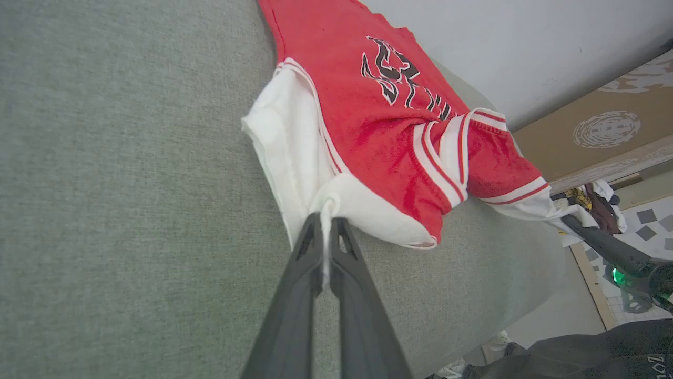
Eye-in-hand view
Question: How far does the camera sit from point (425, 164)? Answer in a sentence.
Answer: Point (425, 164) sits about 8.4 inches away.

Question: Taking 12 inches as the threshold, is point (145, 210) beyond it from the camera? True or false?
Answer: false

Question: Report the depth value at point (376, 317). Tell me briefly.
Answer: Roughly 2.4 inches from the viewpoint.

Question: Which is farther from the spot the photo was taken from, point (180, 54) or point (383, 291)? Answer in a sentence.
Answer: That would be point (383, 291).

Question: Is distance camera to point (94, 118) smaller than 3.4 inches? True or false?
Answer: false

Question: Guess how far point (117, 351) is from the lens. Tell me briefly.
Answer: About 4.1 inches.

